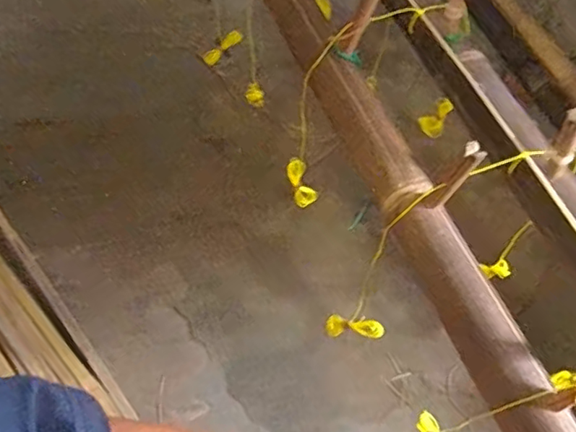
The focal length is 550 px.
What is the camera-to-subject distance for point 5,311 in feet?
4.366

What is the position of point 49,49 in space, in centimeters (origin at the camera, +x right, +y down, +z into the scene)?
(-64.4, -45.0, 148.5)

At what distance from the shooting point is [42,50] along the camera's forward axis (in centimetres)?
147.0

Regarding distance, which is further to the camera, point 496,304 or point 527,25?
point 527,25

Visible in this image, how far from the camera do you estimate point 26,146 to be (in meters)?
1.479

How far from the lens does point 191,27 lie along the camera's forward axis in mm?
1538

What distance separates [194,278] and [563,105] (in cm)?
121.0

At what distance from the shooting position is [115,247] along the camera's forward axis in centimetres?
140.9

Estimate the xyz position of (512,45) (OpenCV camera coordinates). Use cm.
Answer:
(71.3, -54.0, 174.8)

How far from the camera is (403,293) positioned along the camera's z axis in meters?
1.307

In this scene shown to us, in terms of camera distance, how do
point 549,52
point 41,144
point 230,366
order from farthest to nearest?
point 549,52 → point 41,144 → point 230,366

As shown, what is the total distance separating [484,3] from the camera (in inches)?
71.77

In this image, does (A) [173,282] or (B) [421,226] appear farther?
(A) [173,282]

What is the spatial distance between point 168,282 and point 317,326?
388mm

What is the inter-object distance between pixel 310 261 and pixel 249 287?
0.165 metres

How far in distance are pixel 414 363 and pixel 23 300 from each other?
953 mm

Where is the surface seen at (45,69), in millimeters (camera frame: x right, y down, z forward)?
(-654, -394, 1483)

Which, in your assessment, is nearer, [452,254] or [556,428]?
[556,428]

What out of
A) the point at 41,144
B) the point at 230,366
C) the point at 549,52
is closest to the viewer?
the point at 230,366

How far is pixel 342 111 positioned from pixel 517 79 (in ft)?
2.459

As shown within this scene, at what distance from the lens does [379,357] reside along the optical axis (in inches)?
50.62

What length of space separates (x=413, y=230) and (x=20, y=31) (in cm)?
139.2

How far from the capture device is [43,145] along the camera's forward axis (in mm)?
1476
